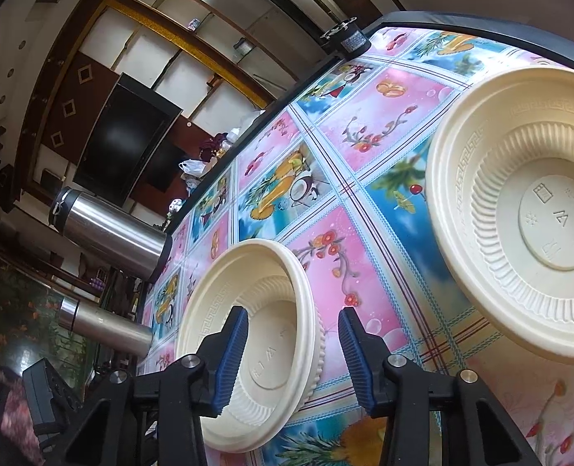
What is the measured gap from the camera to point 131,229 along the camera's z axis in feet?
1.58

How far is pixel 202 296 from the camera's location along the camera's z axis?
202mm

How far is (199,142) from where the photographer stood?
220.0 centimetres

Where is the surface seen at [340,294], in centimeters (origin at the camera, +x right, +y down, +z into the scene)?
(3.5, 4.1, 16.2)

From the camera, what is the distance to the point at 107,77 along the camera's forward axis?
4.968ft

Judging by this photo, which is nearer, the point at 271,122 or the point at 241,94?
the point at 271,122

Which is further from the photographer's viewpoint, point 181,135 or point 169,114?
point 181,135

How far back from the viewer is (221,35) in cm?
152.8

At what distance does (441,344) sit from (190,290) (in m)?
0.33

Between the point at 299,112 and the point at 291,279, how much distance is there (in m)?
0.32

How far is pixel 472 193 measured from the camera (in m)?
0.11

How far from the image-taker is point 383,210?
0.553ft

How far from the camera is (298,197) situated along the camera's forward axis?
25.2 cm

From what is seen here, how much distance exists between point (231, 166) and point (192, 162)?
76.24 inches

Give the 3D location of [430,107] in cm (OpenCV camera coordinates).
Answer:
(12.4, -11.1, 17.6)

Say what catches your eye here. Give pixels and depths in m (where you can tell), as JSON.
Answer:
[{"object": "smaller bowl", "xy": [272, 306], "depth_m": 0.194}, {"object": "larger bowl", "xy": [532, 228]}]

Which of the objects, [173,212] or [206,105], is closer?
[206,105]

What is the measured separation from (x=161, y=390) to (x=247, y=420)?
4.51 inches
